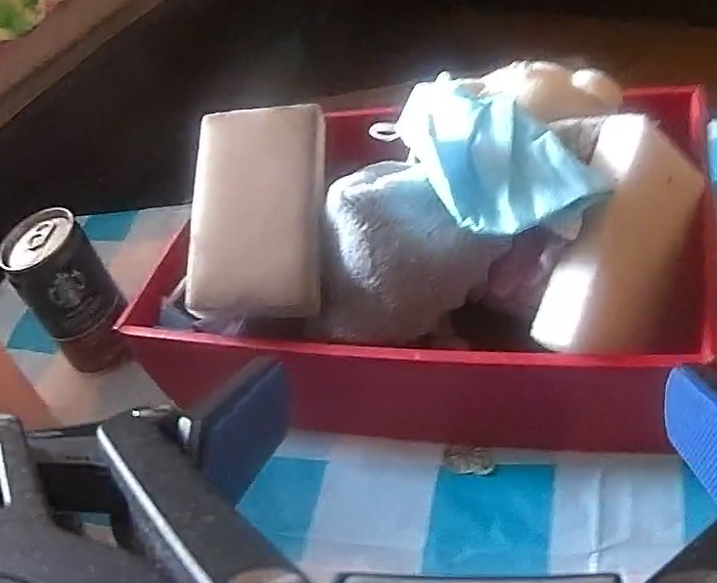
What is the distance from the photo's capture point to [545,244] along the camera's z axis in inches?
10.74

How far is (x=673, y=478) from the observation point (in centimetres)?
28.1

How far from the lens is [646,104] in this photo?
1.178 feet

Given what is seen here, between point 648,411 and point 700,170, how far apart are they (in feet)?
0.38

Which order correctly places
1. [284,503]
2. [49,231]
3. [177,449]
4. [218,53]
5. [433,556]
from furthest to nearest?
[218,53]
[49,231]
[284,503]
[433,556]
[177,449]

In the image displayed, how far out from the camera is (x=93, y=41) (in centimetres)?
71.0

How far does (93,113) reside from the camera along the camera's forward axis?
2.401ft

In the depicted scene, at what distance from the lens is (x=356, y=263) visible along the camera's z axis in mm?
302

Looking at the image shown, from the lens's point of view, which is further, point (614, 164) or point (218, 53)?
point (218, 53)

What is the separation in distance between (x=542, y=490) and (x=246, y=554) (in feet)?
0.84

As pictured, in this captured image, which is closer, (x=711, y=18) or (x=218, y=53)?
(x=218, y=53)

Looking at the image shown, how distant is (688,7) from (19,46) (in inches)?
36.07

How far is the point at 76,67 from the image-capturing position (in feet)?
2.30

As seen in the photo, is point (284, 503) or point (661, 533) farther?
point (284, 503)

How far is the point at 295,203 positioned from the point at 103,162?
0.52 meters

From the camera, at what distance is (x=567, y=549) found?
0.28m

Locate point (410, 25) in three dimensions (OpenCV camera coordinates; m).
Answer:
(0.084, -0.464, 1.223)

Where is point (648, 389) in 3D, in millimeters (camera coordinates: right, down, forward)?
(107, 39, 257)

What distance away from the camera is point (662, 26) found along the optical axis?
1010mm

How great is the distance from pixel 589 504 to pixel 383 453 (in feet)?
0.33

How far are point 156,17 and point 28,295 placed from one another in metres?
0.49

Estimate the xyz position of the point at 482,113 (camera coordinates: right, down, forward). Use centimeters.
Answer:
(5.0, -7.2, 28.8)

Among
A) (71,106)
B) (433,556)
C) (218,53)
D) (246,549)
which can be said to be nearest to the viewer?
(246,549)
